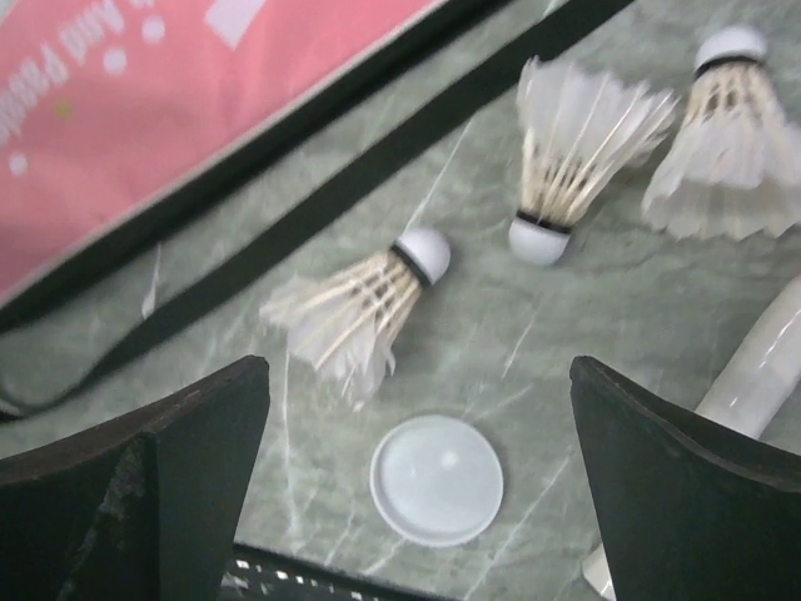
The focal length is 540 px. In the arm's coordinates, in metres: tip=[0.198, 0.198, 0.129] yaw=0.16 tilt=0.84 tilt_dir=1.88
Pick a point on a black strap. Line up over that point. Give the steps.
Black strap: pixel (464, 93)
Spot straight below the gripper: (467, 326)
Error right in the picture: about -0.001 m
Error up in the picture: about 0.113 m
Picture right, in the arm's axes = (cos(yaw), sin(yaw)) = (cos(0.16), sin(0.16)) = (0.987, 0.159)
Picture up, in the arm's axes = (-sin(yaw), cos(yaw)) = (-0.159, 0.987)
Move = error right * picture right + error up * picture up = -0.001 * (0.987, 0.159) + 0.113 * (-0.159, 0.987) = (-0.019, 0.111) m
Goal = tip + move = (0.198, 0.198) + (-0.019, 0.111) = (0.179, 0.309) m
Distance to move = sqrt((-0.019)^2 + 0.111^2) = 0.113 m
Lined up before moving (within 0.02 m)? 0.113 >= 0.02, so no
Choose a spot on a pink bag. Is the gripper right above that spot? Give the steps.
Pink bag: pixel (112, 93)
Spot straight below the gripper: (467, 326)
Error right in the picture: about -0.176 m
Error up in the picture: about 0.116 m
Picture right, in the arm's axes = (cos(yaw), sin(yaw)) = (cos(0.16), sin(0.16)) = (0.987, 0.159)
Picture up, in the arm's axes = (-sin(yaw), cos(yaw)) = (-0.159, 0.987)
Move = error right * picture right + error up * picture up = -0.176 * (0.987, 0.159) + 0.116 * (-0.159, 0.987) = (-0.192, 0.087) m
Goal = tip + move = (0.198, 0.198) + (-0.192, 0.087) = (0.006, 0.285) m
Distance to move = sqrt((-0.192)^2 + 0.087^2) = 0.211 m
Lined up (within 0.02 m)? 0.211 >= 0.02, so no
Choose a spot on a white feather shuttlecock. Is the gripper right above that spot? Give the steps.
White feather shuttlecock: pixel (741, 175)
Spot straight below the gripper: (467, 326)
Error right in the picture: about 0.104 m
Error up in the picture: about 0.060 m
Picture right, in the arm's axes = (cos(yaw), sin(yaw)) = (cos(0.16), sin(0.16)) = (0.987, 0.159)
Picture up, in the arm's axes = (-sin(yaw), cos(yaw)) = (-0.159, 0.987)
Move = error right * picture right + error up * picture up = 0.104 * (0.987, 0.159) + 0.060 * (-0.159, 0.987) = (0.093, 0.076) m
Goal = tip + move = (0.198, 0.198) + (0.093, 0.076) = (0.291, 0.274) m
Distance to move = sqrt(0.093^2 + 0.076^2) = 0.120 m
Lined up (within 0.02 m)? 0.120 >= 0.02, so no
